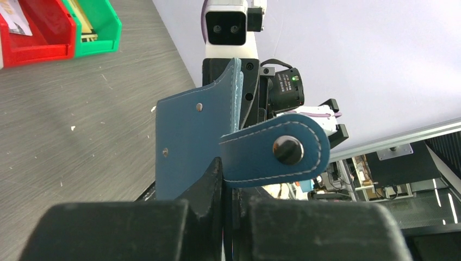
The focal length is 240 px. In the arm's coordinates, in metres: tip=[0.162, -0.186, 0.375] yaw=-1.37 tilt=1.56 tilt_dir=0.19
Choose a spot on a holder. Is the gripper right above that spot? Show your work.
Holder: at (185, 136)
Spot straight below the gripper: left of the picture
Gap right in the picture ≈ -0.008 m (measured in the arm's xy plane; from this camera angle, the point appears right of the landing spot)
Gap up in the picture ≈ 0.028 m
Picture right, in the arm's axes = (cos(yaw), sin(yaw)) = (cos(-1.37), sin(-1.37)) = (0.199, -0.980)
Picture up, in the arm's axes = (-sin(yaw), cos(yaw)) = (0.980, 0.199)
Move = gap right × picture right + gap up × picture up = -0.008 × (0.199, -0.980) + 0.028 × (0.980, 0.199) = (0.026, 0.013) m
New position = tip + move = (0.162, -0.186) + (0.026, 0.013) = (0.188, -0.173) m
Distance to move = √(0.026² + 0.013²) = 0.029 m
Lined up (within 0.02 m)? 0.029 ≥ 0.02, so no
